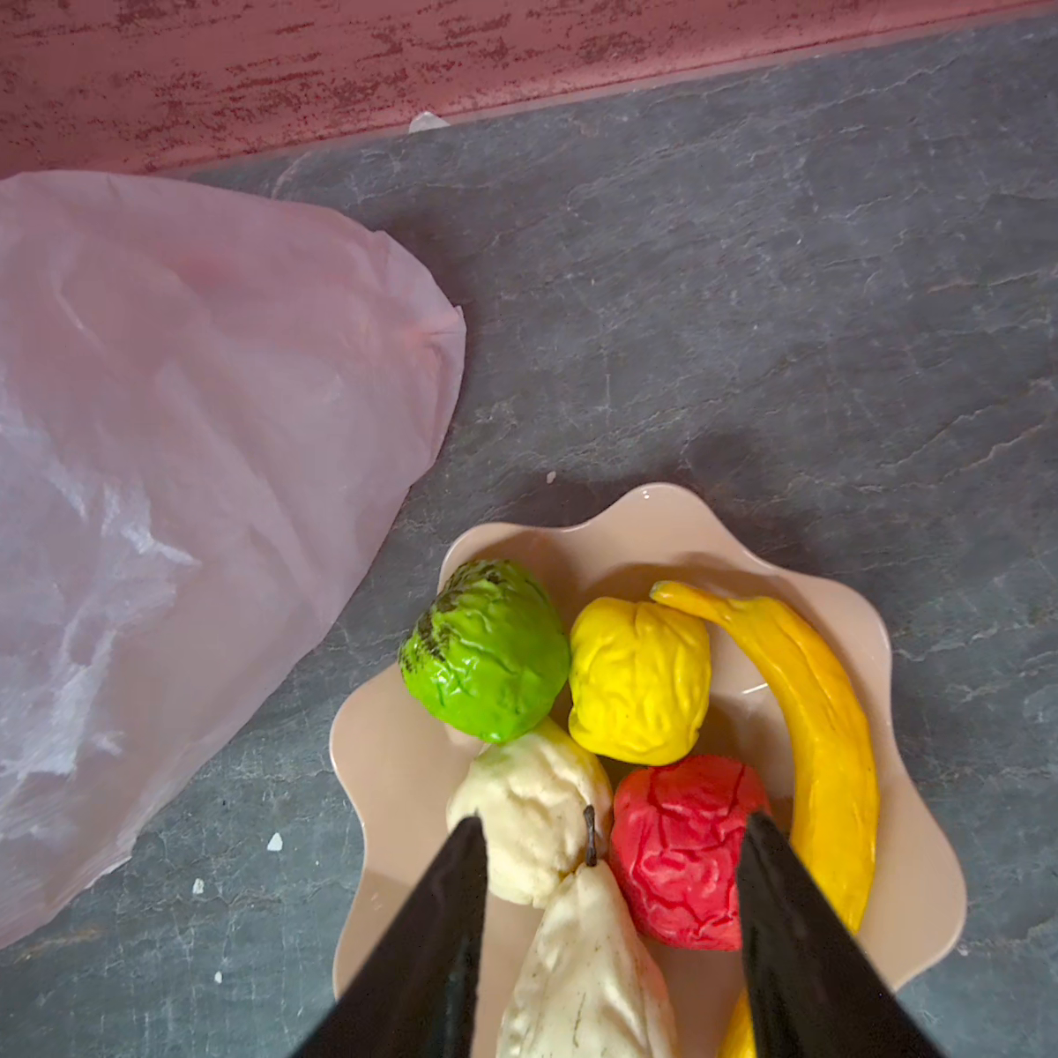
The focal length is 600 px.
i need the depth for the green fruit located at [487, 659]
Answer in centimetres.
around 22.4 centimetres

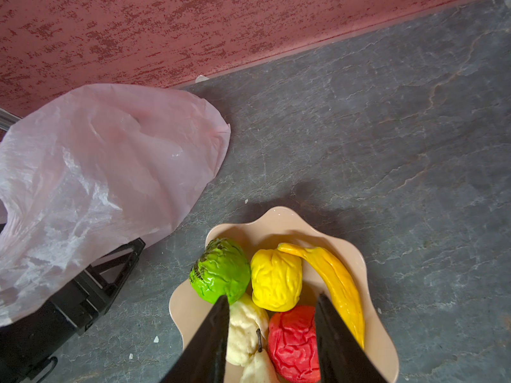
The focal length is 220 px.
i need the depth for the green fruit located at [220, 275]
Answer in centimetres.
around 22.9 centimetres

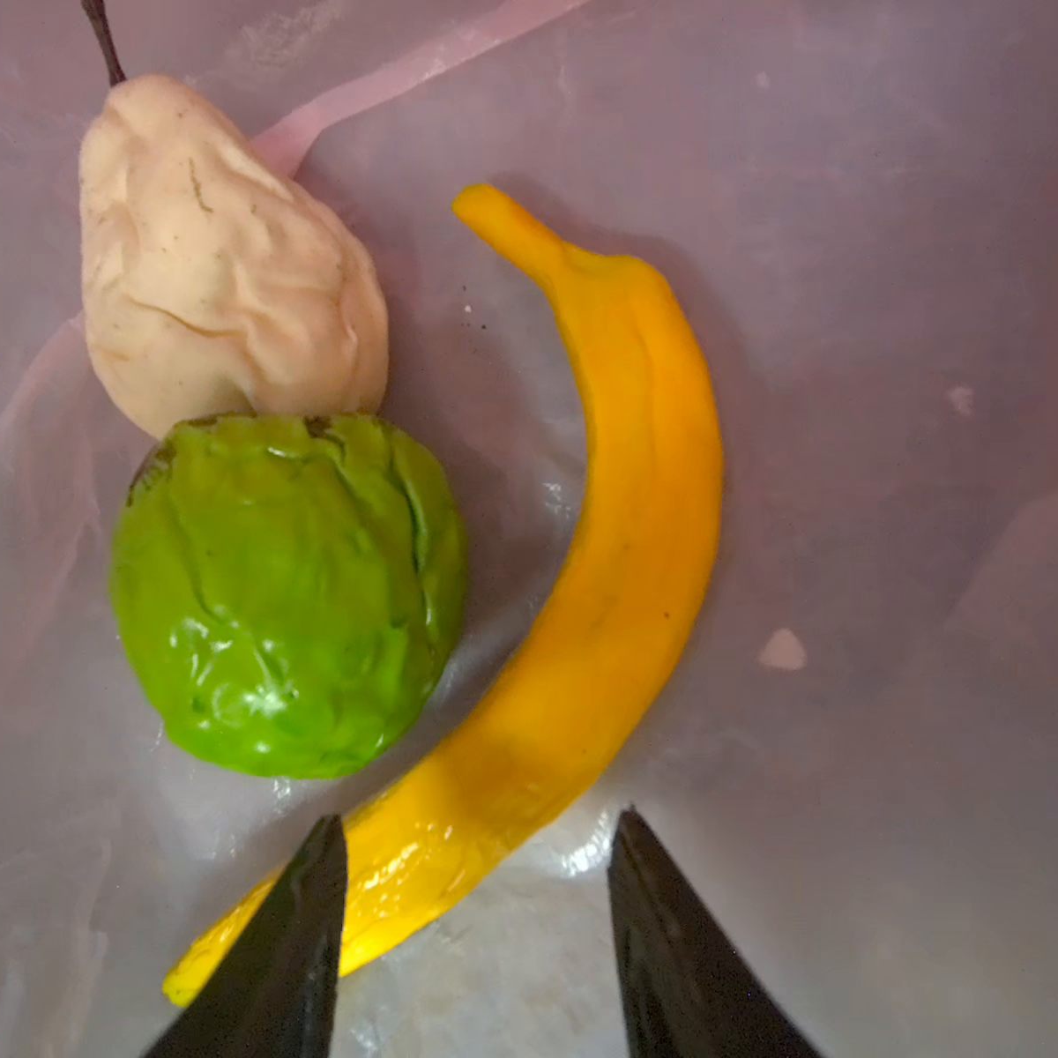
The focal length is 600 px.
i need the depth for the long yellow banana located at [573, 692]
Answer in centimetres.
around 11.9 centimetres

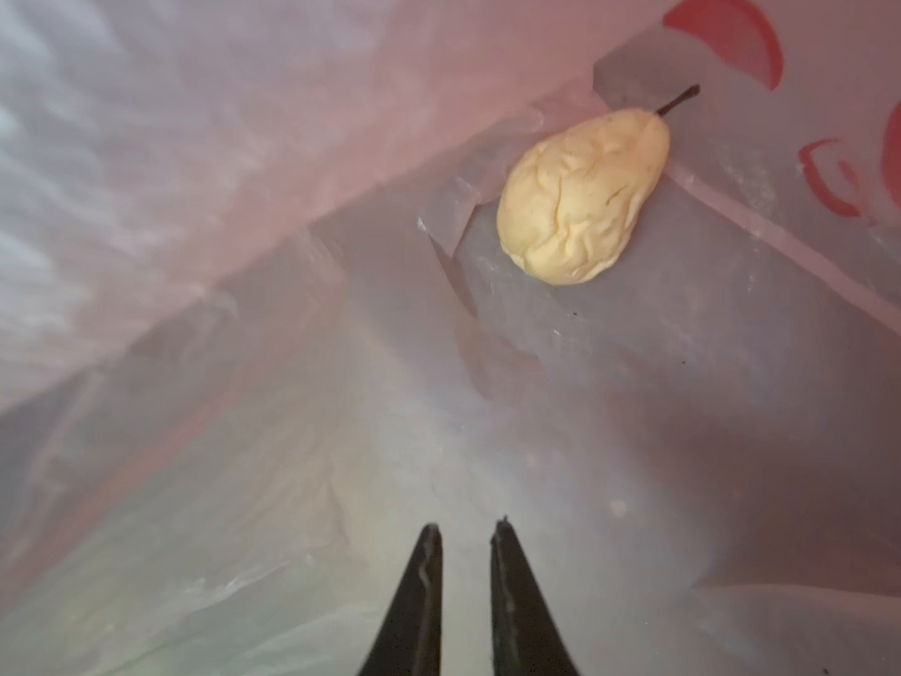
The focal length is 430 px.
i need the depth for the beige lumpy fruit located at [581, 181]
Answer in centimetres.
around 20.0 centimetres

